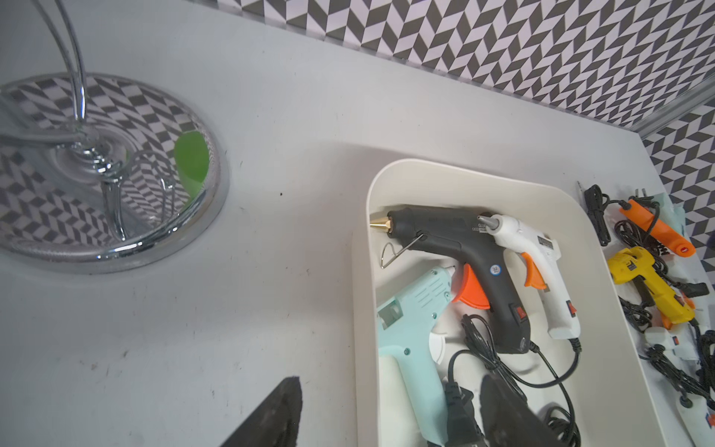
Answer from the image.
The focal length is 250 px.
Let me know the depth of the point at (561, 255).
Approx. 11.0 in

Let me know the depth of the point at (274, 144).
Approx. 10.0 in

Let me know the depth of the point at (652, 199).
Approx. 17.4 in

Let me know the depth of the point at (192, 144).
Approx. 8.2 in

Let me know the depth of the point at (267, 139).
Approx. 10.0 in

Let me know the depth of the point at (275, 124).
Approx. 10.3 in

